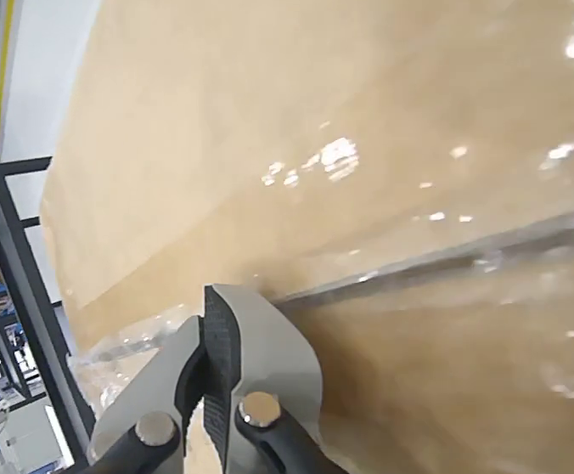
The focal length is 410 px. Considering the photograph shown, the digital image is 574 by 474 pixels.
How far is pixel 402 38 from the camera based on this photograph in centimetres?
7.3

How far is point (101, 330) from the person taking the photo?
0.786ft

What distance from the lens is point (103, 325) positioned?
234 mm

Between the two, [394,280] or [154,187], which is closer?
[394,280]

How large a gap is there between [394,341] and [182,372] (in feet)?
0.17

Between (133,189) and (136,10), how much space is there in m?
0.06

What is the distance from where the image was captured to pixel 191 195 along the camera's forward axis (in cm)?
13.0

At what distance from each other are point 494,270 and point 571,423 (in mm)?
27

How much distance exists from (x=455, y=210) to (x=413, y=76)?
23 millimetres

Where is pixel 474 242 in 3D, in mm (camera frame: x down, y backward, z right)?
(2, -72, 30)

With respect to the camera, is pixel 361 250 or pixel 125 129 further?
pixel 125 129

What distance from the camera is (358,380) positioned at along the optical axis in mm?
97

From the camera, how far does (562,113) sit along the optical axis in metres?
0.06

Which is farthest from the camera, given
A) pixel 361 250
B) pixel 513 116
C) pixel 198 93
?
pixel 198 93

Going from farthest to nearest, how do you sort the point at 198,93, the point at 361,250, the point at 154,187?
the point at 154,187, the point at 198,93, the point at 361,250

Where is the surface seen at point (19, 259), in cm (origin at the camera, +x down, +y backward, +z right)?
(4.3, -69.2, -49.5)

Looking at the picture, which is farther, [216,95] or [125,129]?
[125,129]

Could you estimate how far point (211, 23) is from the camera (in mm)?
106

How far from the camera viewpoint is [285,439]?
7.7cm

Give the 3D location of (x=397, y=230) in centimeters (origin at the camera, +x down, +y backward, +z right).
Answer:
(0.0, -8.2, 2.0)

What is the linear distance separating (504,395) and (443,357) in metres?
0.01

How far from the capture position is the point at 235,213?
0.12 m
